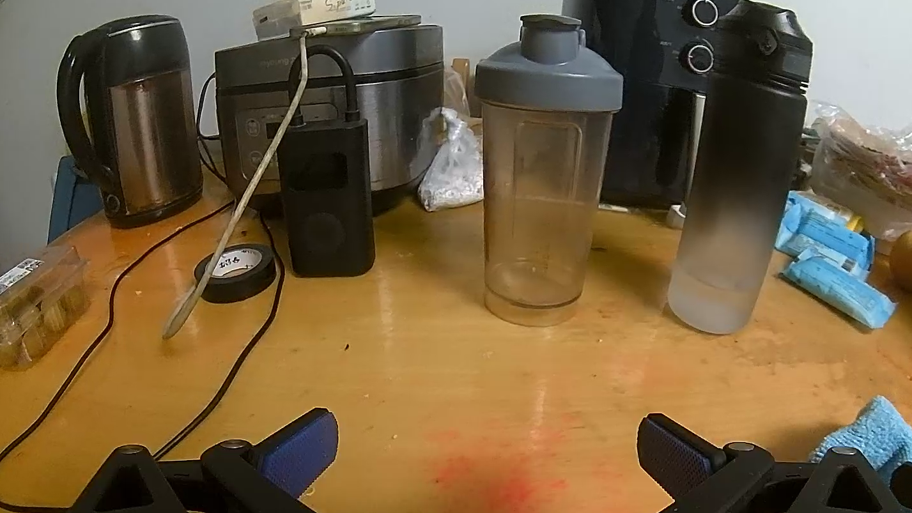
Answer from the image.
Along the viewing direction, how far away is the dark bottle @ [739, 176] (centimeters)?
Looks like 28.1 centimeters.
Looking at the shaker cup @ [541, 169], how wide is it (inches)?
Maybe 3.1 inches.
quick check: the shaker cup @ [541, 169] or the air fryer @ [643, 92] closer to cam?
The shaker cup is closer to the camera.
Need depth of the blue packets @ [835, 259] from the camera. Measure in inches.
It's 17.3 inches away.
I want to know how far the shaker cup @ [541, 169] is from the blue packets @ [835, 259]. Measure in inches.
roughly 15.7 inches
